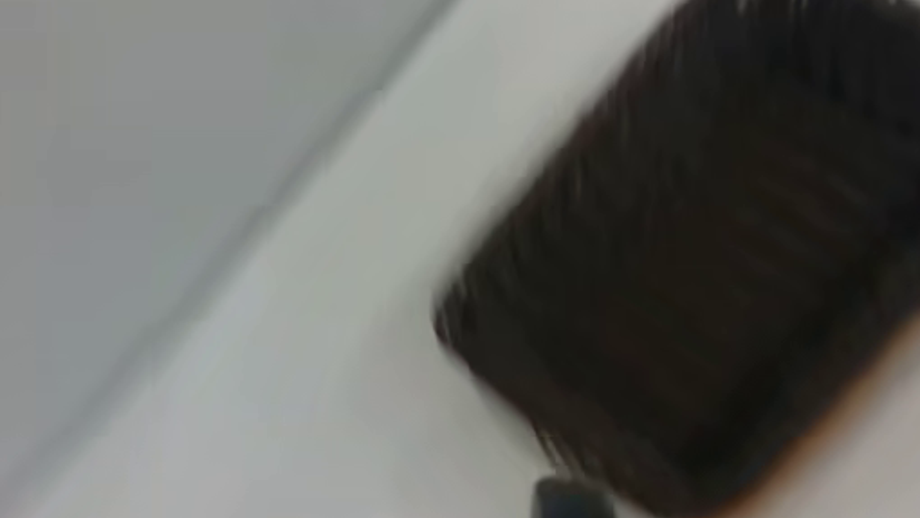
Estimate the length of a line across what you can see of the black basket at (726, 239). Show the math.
True size ≈ 22.3 cm
Edges: (596, 103), (884, 344)
Apparent size = √((884 - 596)² + (344 - 103)²) = 376 px
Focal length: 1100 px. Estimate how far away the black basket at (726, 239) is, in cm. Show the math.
Depth = focal length · true size / apparent size = 1100 · 22.3 / 376 = 65.2 cm
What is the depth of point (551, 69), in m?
0.805
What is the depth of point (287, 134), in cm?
82.6
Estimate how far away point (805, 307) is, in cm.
64.8
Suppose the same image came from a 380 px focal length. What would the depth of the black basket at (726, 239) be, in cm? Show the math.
Depth = focal length · true size / apparent size = 380 · 22.3 / 376 = 22.5 cm
